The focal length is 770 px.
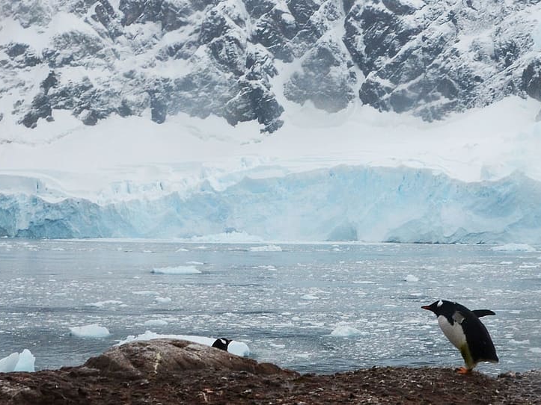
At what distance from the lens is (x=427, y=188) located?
62.6 meters

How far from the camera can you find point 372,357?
1448cm

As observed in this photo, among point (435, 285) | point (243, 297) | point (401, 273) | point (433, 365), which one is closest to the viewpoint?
point (433, 365)

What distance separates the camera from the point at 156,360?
323 inches

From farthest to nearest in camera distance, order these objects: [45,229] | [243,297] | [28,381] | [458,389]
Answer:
[45,229], [243,297], [458,389], [28,381]

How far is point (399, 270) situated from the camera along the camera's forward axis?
38365 millimetres

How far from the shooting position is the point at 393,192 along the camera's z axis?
63.7m

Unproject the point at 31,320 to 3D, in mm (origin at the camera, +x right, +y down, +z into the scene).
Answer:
(-6138, 3021, 19586)

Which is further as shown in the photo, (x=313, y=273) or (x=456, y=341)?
(x=313, y=273)

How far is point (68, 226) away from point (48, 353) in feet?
189

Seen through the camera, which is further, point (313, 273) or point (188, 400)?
point (313, 273)

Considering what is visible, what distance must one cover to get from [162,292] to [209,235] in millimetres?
43702

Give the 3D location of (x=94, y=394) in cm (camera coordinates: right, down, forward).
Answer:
(-160, 176, 697)

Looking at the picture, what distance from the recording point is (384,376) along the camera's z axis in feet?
28.4

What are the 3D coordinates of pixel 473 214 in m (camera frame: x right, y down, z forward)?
(16.01, 0.92, 60.94)

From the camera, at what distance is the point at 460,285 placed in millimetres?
29629

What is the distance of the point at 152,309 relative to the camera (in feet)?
72.2

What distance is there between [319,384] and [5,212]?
217ft

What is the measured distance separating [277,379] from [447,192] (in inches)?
2193

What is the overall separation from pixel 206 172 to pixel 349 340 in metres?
57.7

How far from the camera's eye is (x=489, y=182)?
6068 cm

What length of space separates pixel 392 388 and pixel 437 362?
606 cm

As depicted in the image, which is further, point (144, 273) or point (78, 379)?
point (144, 273)
